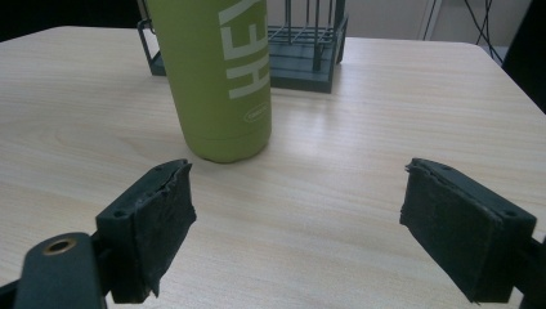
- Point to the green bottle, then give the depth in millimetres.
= (215, 77), 168 mm
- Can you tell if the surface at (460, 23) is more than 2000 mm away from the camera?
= no
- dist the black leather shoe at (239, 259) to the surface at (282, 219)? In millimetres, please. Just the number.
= not in this picture
